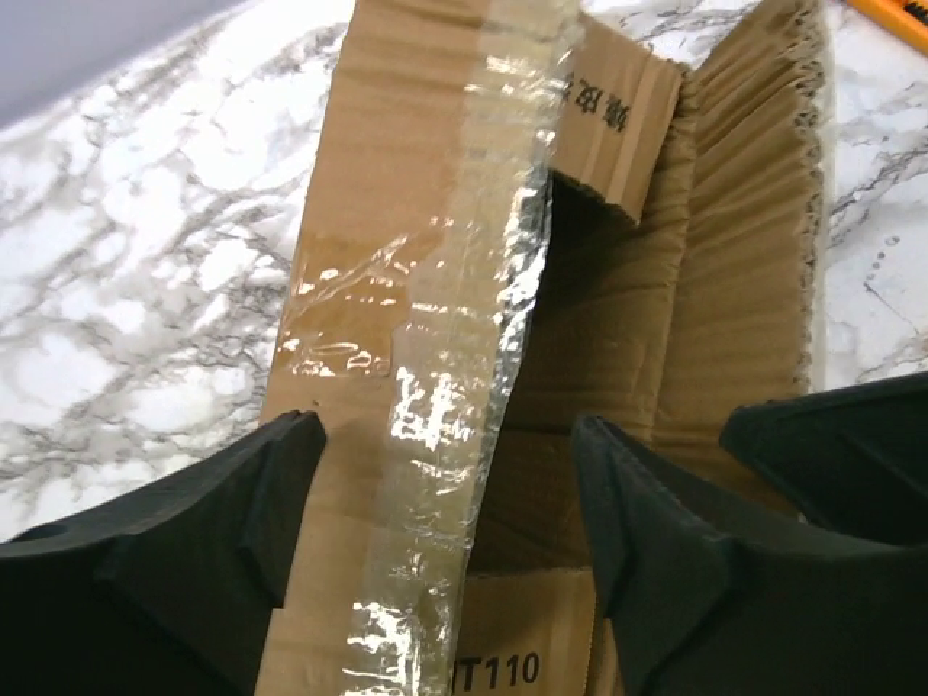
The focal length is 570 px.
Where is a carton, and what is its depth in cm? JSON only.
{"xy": [674, 312], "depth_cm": 21.3}
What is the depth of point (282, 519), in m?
0.123
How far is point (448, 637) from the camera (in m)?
0.143
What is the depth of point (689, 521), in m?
0.079
